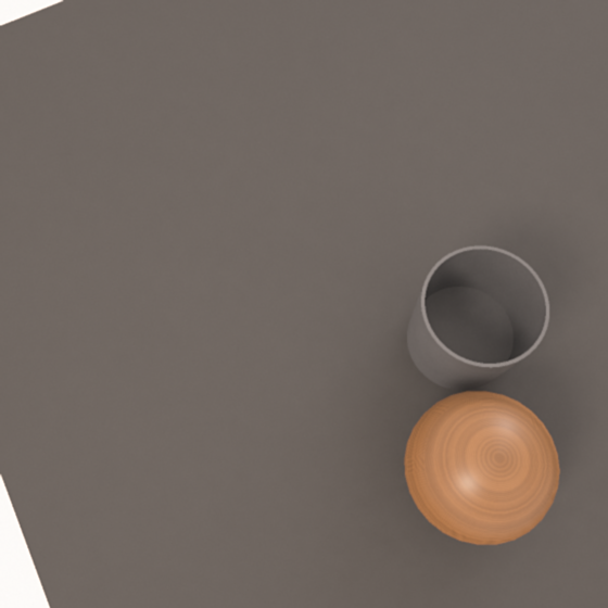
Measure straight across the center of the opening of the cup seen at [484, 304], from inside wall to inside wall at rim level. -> 4.6 cm.
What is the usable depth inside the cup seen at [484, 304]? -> 4.0 cm.
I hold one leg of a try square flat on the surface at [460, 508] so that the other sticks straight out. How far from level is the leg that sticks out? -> 42 deg.
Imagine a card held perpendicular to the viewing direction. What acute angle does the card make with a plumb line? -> 72 deg.
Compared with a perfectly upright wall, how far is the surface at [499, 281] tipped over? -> 1 deg.
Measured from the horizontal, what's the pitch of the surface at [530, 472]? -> 24 deg.
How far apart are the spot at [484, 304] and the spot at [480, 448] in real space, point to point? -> 8.5 cm.
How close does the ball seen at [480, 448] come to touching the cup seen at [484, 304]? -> 0.6 cm.
